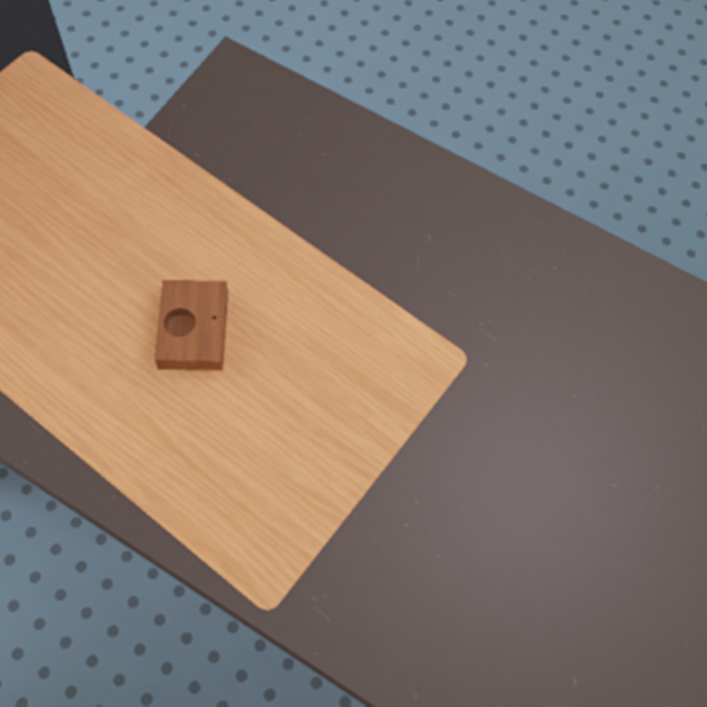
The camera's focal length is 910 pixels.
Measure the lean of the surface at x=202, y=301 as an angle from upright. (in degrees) 90°
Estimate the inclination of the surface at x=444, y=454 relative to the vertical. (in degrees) 90°
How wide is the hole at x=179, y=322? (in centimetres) 3.2 centimetres
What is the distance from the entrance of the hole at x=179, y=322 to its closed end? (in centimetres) 1.6 centimetres
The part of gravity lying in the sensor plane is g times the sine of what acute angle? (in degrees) 24°
